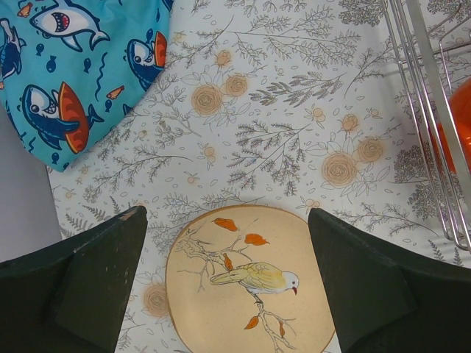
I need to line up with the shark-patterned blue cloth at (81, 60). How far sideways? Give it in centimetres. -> 17.0 centimetres to the left.
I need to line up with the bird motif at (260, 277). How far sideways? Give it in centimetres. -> 3.8 centimetres to the right.
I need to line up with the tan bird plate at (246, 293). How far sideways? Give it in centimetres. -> 2.1 centimetres to the right.
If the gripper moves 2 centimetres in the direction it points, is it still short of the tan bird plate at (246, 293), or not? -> Yes.
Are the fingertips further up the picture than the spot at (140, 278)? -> Yes.
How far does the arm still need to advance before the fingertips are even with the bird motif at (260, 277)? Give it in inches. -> 1.9 inches.
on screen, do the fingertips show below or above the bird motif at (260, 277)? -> Above.
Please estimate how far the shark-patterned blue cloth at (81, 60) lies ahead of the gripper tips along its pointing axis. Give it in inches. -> 9.1 inches.
